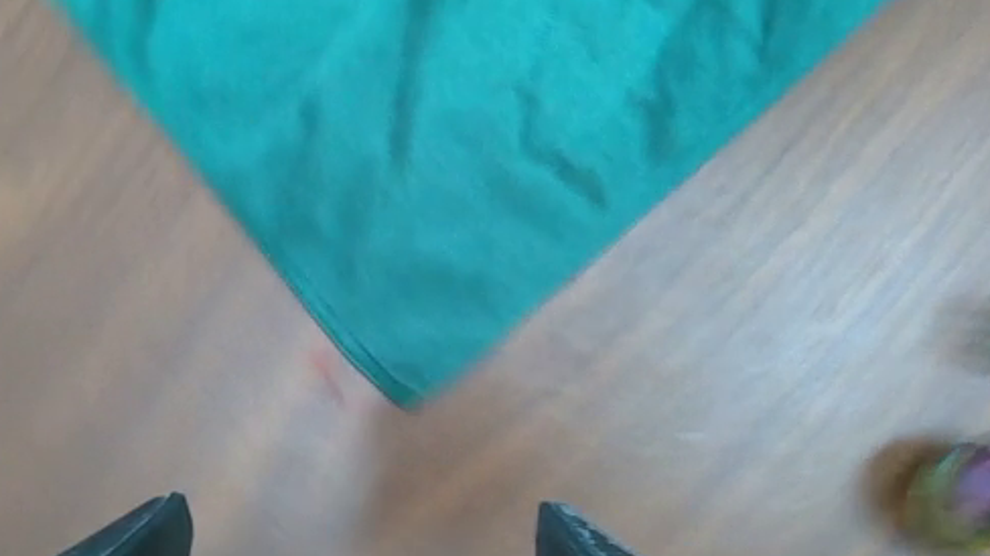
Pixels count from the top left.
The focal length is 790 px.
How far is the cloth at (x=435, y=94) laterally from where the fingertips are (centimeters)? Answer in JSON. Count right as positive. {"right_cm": 2.0}
